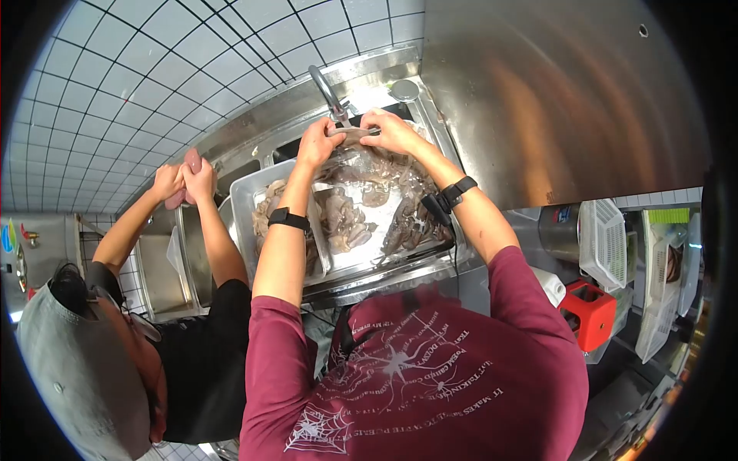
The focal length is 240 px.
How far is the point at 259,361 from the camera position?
0.244 meters

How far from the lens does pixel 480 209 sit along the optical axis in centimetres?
35.5

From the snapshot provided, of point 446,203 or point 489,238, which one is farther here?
point 446,203

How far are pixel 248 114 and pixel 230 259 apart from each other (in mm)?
435

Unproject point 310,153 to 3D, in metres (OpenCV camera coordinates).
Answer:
(-0.085, -0.127, 0.403)

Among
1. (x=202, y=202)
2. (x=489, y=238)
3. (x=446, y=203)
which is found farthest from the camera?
(x=202, y=202)

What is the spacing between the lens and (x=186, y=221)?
31.06 inches

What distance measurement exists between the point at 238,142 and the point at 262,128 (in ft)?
0.321

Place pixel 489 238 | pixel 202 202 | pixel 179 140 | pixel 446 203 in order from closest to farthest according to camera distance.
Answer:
pixel 489 238 < pixel 446 203 < pixel 202 202 < pixel 179 140

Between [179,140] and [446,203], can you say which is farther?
[179,140]

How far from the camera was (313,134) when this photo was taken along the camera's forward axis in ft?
1.352

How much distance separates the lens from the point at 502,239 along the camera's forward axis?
1.101 ft

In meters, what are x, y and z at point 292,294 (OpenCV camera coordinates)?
(-0.100, 0.106, 0.337)

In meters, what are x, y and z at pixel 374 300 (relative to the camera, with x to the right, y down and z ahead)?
(0.037, 0.175, 0.525)

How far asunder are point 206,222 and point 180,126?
1.097ft

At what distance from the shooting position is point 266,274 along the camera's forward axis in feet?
1.073

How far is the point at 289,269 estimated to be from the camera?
34.5 centimetres

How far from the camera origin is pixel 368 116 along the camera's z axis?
0.429 m

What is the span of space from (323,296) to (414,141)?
0.467 m

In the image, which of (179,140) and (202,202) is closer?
(202,202)

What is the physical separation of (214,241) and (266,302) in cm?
31.6

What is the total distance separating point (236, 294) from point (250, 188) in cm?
36.5

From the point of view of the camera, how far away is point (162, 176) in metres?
0.448
